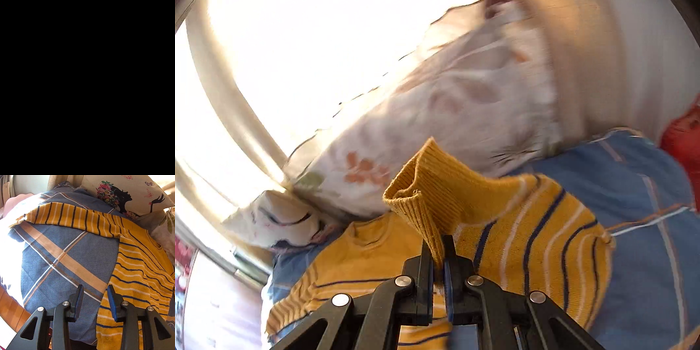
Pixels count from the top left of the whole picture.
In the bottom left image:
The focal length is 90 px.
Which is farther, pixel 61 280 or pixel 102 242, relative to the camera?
pixel 102 242

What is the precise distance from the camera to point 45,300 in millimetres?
149

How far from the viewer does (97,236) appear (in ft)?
0.828

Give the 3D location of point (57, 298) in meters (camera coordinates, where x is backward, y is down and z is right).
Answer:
(-0.157, 0.073, -0.063)

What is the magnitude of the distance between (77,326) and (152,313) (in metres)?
0.151

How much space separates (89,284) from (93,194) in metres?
0.404

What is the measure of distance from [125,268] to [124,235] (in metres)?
0.119

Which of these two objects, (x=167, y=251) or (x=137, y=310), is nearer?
(x=137, y=310)

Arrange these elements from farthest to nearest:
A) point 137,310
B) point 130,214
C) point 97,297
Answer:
1. point 130,214
2. point 97,297
3. point 137,310

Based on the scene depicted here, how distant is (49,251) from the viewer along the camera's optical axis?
195mm

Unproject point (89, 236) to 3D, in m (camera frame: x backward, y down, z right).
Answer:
(-0.244, -0.075, 0.006)

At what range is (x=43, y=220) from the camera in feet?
0.724

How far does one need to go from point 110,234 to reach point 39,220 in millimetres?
233

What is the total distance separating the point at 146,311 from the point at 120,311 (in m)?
0.026

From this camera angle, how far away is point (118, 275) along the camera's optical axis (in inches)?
8.35

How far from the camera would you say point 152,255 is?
294mm

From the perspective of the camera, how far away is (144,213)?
0.285 m

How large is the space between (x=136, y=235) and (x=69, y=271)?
0.297m

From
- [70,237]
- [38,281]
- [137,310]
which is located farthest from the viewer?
[70,237]

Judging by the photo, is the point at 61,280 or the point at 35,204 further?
the point at 35,204

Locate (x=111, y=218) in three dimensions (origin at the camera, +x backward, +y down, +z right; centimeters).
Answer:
(-31.1, -18.1, 9.6)

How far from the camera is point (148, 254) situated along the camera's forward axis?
0.283 m

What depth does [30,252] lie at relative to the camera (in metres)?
0.180
